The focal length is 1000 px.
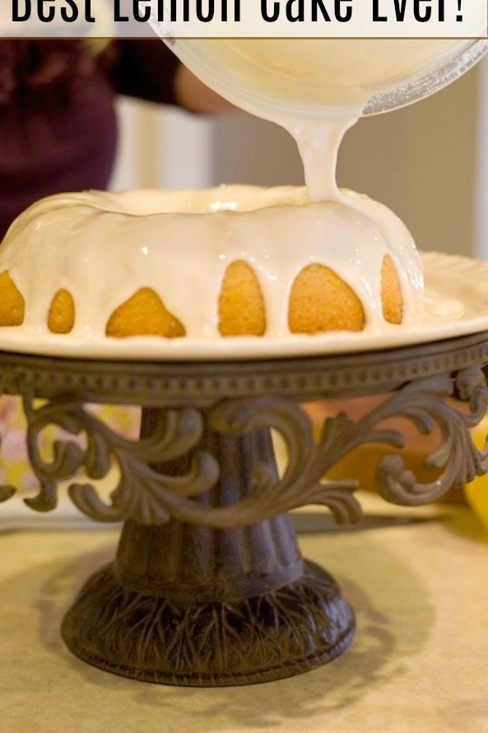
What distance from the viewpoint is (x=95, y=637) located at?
0.73 metres

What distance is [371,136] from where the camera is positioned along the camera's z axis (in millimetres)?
1972

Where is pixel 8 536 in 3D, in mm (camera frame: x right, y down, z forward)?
(-221, 160, 946)

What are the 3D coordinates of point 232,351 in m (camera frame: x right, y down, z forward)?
(-0.01, -0.01, 0.54)

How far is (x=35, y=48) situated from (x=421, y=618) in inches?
31.3

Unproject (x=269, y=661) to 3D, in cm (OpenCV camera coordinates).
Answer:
(2, 20, 70)

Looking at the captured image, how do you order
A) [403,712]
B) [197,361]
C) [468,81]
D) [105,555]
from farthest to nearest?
[468,81], [105,555], [403,712], [197,361]

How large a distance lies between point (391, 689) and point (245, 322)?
27cm

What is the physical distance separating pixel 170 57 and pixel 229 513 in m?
0.93

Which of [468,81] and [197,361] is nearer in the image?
[197,361]

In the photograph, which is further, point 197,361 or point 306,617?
point 306,617

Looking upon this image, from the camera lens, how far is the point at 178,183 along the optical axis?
2.10 m

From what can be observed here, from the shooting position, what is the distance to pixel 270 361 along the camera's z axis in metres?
0.56

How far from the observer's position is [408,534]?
0.94m

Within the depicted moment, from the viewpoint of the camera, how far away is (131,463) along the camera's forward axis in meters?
0.58

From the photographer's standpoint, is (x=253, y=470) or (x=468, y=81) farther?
(x=468, y=81)

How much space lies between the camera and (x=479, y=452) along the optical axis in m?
0.65

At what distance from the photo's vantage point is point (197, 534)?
0.72 m

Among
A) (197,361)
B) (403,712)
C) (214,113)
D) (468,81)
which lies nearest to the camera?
(197,361)

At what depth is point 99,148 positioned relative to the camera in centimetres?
129

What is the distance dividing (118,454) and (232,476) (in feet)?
0.48

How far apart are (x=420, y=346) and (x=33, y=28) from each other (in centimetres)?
80

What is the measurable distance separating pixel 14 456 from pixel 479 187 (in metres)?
1.20
